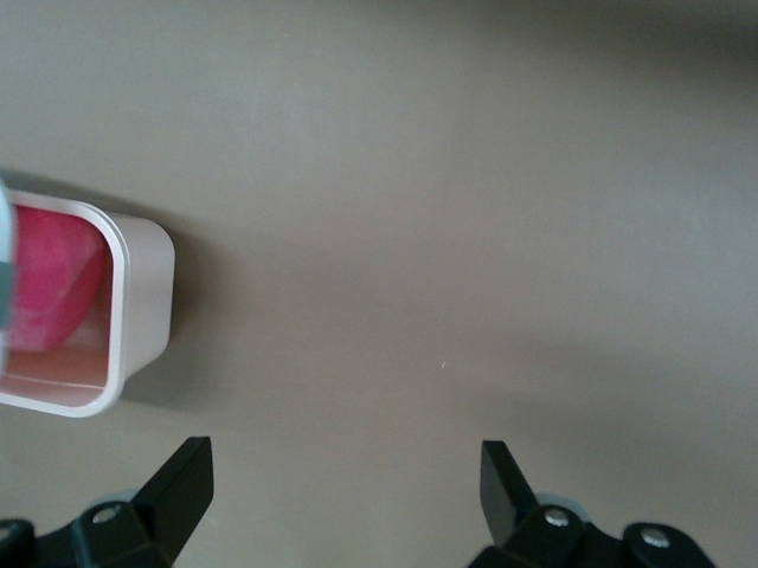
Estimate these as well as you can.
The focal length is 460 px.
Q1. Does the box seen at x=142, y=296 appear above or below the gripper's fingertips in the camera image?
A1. Above

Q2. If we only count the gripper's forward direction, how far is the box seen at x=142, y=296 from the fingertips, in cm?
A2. 36.1

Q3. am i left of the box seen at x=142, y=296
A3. No

